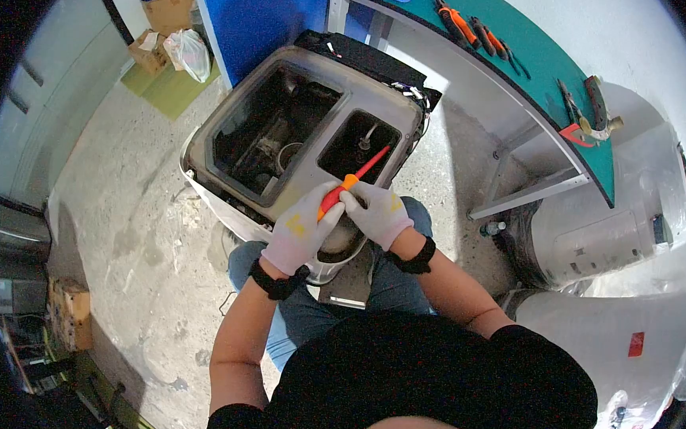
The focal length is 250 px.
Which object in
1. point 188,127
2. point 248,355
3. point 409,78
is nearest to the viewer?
point 248,355

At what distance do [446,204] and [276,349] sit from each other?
96.6cm

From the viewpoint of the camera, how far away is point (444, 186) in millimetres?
1121

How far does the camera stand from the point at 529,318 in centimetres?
68.1

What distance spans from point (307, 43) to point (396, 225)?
1.572 ft

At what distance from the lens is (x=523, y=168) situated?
1.189 meters

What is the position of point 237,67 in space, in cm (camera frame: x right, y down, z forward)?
(-24.9, -34.1, 45.6)

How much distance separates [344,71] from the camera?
0.479 metres

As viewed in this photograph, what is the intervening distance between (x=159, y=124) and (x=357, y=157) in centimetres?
124.3

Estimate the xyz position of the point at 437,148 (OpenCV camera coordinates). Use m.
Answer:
(0.477, -0.340, 1.155)

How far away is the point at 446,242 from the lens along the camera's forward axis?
105.4 cm

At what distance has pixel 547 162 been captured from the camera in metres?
1.201

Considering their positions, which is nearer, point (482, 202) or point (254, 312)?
point (254, 312)

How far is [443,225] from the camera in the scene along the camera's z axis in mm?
1077

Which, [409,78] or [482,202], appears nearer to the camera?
[409,78]

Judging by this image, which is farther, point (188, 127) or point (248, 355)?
point (188, 127)

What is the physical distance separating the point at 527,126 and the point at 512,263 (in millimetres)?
877

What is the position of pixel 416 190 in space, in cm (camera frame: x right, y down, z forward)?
(33.5, -11.2, 109.0)

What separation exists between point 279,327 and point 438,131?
45.36 inches

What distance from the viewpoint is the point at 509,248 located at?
0.989 metres

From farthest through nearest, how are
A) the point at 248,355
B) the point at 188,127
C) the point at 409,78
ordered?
the point at 188,127 > the point at 409,78 > the point at 248,355

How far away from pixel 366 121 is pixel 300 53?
235 millimetres

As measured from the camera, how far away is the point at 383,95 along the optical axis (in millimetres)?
476
